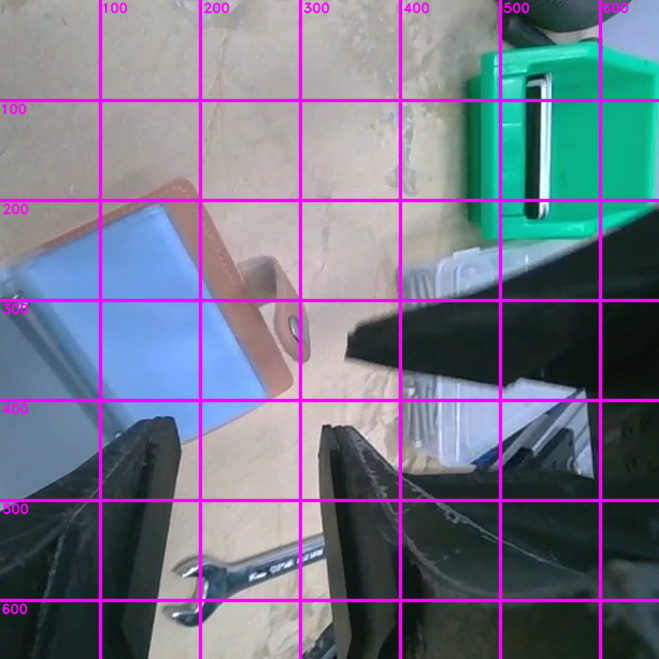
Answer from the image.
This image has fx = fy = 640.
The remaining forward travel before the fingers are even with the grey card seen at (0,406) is 4.7 cm.
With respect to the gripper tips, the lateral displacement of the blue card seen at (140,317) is 4.9 cm to the left.
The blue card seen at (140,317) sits 25.8 cm from the camera.
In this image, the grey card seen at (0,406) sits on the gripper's left.
